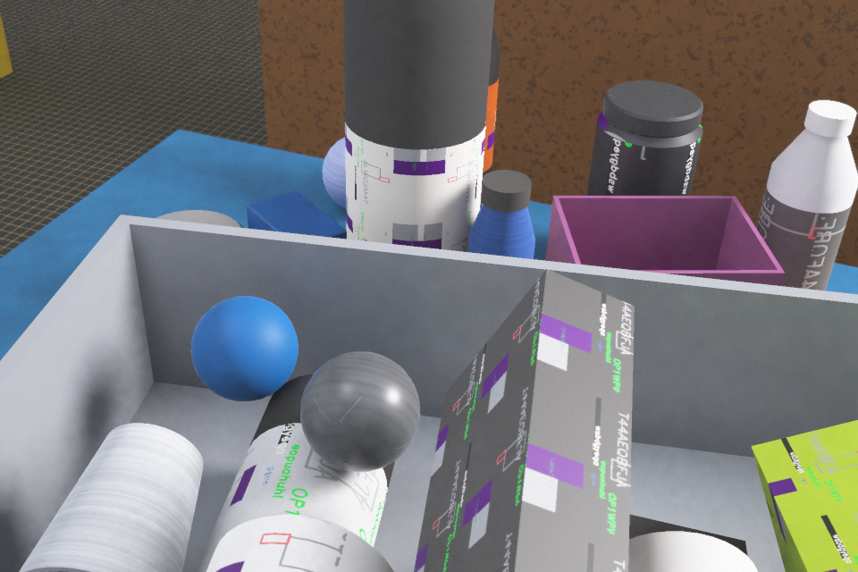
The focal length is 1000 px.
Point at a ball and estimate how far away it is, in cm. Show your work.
Position in the image: (244, 349)
Opposite edges: (191, 348), (298, 348)
Span in pixels = 298 - 191 = 107 px
Actual span: about 5.5 cm
Distance from the camera = focal length * actual span / span in pixels = 1000 * 5.5 / 107 = 51.4 cm
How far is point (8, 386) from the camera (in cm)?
45.8
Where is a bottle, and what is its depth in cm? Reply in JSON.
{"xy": [811, 197], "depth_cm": 66.4}
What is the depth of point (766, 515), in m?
0.560
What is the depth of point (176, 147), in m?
0.922
